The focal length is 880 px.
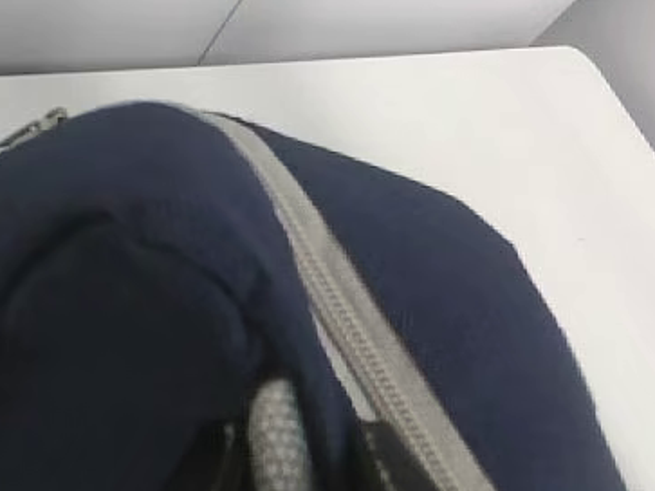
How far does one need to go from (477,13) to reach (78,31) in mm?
317

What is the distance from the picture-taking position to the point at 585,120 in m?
0.604

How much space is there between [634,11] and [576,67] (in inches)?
3.55

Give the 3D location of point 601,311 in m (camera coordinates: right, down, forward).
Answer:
(0.151, 0.037, 0.505)

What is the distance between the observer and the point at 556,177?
0.549m

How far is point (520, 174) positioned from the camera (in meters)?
0.531

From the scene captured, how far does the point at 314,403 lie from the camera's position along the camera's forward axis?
0.325 feet

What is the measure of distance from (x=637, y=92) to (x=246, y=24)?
344 millimetres

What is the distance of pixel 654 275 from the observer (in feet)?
1.815

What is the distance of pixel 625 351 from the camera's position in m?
0.499

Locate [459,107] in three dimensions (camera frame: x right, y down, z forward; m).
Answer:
(0.078, -0.082, 0.534)

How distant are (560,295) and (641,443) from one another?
8.5 centimetres

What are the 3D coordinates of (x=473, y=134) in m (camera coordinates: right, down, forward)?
(0.085, -0.065, 0.527)

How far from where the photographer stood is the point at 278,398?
9.9cm

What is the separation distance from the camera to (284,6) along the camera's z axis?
499mm

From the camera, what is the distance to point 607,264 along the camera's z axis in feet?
1.745

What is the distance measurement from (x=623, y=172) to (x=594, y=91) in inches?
2.79
